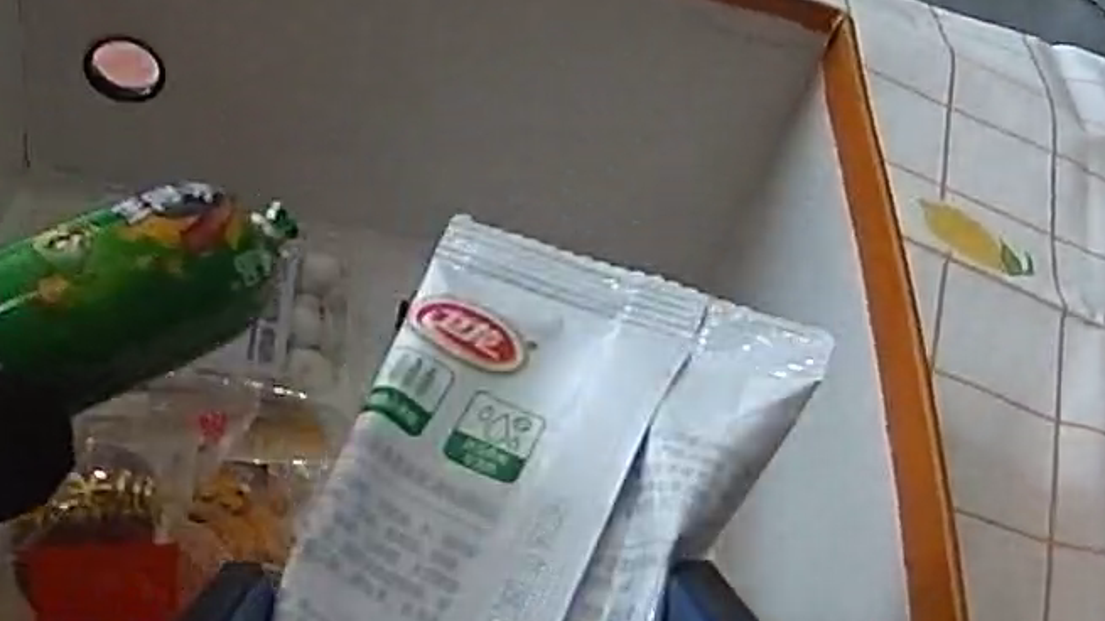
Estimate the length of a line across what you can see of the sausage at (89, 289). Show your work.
Physical span ≈ 2.2 cm
Edges: (62, 220), (129, 389)
Span in pixels = √((129 − 62)² + (389 − 220)²) = 182 px
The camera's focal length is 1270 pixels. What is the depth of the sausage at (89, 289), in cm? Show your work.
Depth = focal length × physical span / span in pixels = 1270 × 2.2 / 182 = 15.4 cm
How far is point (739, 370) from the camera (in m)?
0.165
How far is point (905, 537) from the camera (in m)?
0.213
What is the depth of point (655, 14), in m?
0.304
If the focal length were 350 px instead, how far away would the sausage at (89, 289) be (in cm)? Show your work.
Depth = focal length × physical span / span in pixels = 350 × 2.2 / 182 = 4.2 cm
